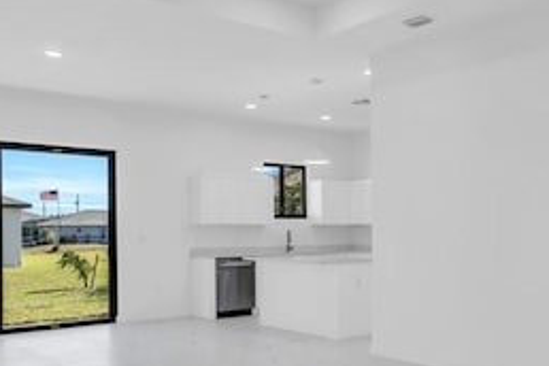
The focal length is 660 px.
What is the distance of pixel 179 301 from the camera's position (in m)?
9.22

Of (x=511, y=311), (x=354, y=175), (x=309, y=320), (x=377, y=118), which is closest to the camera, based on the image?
(x=511, y=311)

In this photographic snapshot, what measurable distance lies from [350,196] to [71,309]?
13.5ft

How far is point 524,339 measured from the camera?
15.0ft

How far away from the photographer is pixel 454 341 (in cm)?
513

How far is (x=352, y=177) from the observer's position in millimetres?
10827

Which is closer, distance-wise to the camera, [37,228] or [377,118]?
[377,118]

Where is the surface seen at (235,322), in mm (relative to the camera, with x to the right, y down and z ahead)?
(-457, 1780, 8564)

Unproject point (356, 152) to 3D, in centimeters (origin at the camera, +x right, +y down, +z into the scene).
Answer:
(137, -49, 1085)

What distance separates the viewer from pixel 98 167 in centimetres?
908

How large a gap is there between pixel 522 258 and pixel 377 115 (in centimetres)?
199

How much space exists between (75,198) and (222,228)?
6.13 feet

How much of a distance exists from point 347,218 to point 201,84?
3263 mm

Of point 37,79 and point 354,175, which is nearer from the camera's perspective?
point 37,79

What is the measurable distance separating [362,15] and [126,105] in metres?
4.66

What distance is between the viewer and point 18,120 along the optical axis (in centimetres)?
833

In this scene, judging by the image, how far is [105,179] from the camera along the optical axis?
903 cm

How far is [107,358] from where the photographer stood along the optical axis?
6.40 m

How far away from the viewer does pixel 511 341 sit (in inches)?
184

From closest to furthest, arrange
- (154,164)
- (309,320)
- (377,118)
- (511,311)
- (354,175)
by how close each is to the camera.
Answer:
1. (511,311)
2. (377,118)
3. (309,320)
4. (154,164)
5. (354,175)

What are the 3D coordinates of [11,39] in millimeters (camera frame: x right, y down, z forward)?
(-2081, -1154, 6190)

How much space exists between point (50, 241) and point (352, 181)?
416 cm

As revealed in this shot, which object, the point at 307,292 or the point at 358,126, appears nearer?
the point at 307,292
